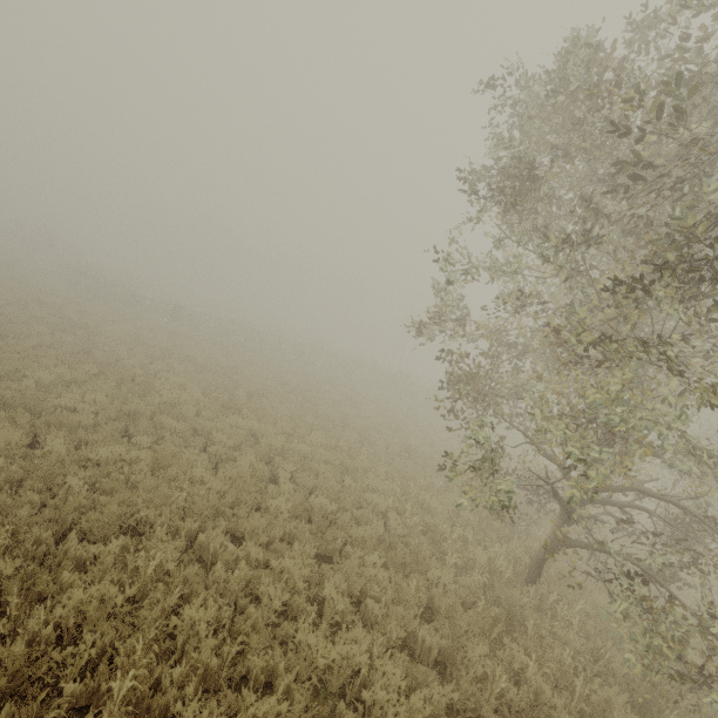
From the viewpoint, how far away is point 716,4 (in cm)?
468

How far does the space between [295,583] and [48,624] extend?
3.11 m

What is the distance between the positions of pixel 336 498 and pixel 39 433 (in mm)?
6436

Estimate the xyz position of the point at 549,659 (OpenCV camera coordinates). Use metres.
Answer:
(3.02, 4.77, 6.01)

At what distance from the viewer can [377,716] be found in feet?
15.1

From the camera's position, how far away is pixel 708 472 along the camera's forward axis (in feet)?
20.4

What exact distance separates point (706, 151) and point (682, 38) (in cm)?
345

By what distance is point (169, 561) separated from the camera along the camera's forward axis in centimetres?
530

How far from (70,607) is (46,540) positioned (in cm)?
163

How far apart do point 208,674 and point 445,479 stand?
33.5 feet

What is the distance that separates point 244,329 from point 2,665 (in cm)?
2863

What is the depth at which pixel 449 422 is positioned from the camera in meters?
26.7

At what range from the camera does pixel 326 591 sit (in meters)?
5.86

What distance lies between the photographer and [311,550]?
22.9ft

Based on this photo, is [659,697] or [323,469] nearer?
[659,697]

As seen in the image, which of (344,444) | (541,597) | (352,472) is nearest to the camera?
(541,597)

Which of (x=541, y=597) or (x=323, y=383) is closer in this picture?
(x=541, y=597)

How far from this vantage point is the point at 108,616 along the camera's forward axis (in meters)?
4.49

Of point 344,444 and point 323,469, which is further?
point 344,444

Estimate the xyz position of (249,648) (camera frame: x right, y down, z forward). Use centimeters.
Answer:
(-139, 367, 480)

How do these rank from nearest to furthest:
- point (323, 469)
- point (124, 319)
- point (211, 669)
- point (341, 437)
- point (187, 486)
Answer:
point (211, 669) → point (187, 486) → point (323, 469) → point (341, 437) → point (124, 319)

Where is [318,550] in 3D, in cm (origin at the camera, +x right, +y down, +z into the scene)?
(-80, 381, 750)
